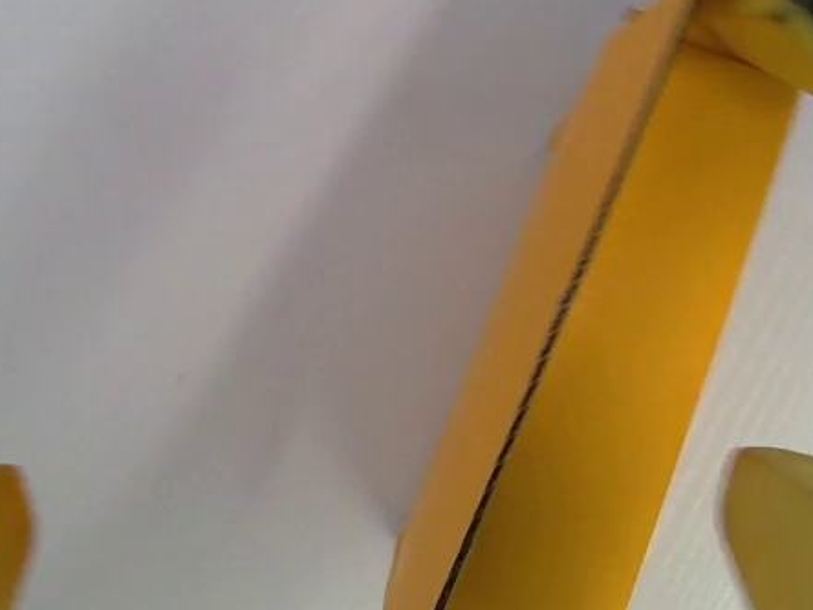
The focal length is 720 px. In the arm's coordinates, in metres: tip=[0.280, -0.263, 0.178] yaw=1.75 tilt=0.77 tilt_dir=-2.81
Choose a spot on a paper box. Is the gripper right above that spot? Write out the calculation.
Paper box: pixel (628, 396)
Spot straight below the gripper: (431, 470)
Error right in the picture ≈ 0.048 m
Error up in the picture ≈ 0.018 m
Picture right, in the arm's axes = (cos(yaw), sin(yaw)) = (cos(1.75), sin(1.75)) = (-0.178, 0.984)
Picture up, in the arm's axes = (-sin(yaw), cos(yaw)) = (-0.984, -0.178)
Move = error right × picture right + error up × picture up = 0.048 × (-0.178, 0.984) + 0.018 × (-0.984, -0.178) = (-0.026, 0.044) m
New position = tip + move = (0.280, -0.263) + (-0.026, 0.044) = (0.254, -0.219) m
Length of the move = √((-0.026)² + 0.044²) = 0.051 m
Lined up (within 0.02 m)? 0.051 ≥ 0.02, so no
